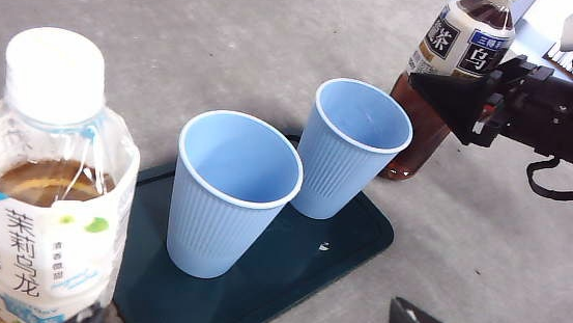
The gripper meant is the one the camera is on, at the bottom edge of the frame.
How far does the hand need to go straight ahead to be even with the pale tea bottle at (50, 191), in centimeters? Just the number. 5.4
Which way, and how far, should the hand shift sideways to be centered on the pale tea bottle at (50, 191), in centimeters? left: 7.2
